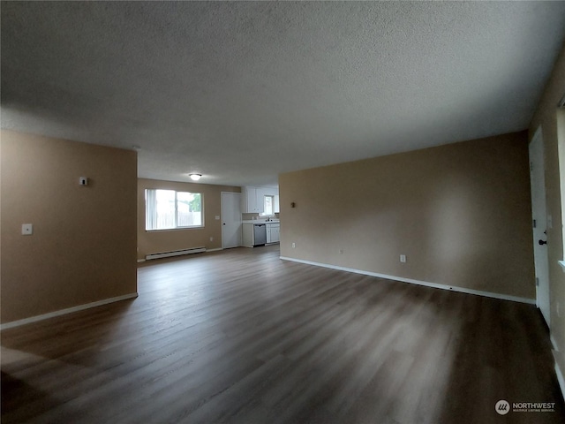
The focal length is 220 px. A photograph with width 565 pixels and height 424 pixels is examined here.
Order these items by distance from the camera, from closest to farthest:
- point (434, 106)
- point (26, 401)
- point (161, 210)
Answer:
1. point (26, 401)
2. point (434, 106)
3. point (161, 210)

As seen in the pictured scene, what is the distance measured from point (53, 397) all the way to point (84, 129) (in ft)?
8.63

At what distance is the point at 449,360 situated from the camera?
183cm

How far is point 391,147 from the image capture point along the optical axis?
3691 millimetres

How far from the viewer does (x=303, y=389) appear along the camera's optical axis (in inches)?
61.2

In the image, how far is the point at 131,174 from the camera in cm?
354

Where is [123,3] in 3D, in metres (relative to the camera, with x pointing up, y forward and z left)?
(1.03, 1.10, 0.78)

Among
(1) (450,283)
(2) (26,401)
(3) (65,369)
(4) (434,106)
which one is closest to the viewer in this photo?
(2) (26,401)

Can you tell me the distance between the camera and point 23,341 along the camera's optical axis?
2248mm

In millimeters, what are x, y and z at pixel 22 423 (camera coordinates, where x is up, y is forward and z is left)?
(-1254, 1330, 1542)

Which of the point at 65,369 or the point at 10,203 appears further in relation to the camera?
the point at 10,203

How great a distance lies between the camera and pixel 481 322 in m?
2.43

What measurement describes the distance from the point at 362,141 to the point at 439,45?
6.36 ft

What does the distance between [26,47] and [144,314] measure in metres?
2.72

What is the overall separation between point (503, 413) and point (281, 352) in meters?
1.49

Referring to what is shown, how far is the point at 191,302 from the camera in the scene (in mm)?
3154

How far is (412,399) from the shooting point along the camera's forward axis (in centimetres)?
146

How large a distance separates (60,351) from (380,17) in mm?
3564

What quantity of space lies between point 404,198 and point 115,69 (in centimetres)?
413

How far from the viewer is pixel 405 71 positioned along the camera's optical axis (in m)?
1.67

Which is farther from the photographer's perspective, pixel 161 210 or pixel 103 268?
pixel 161 210

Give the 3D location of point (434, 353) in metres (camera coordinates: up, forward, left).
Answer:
(-1.22, 1.93, -1.31)

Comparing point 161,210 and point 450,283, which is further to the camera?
point 161,210
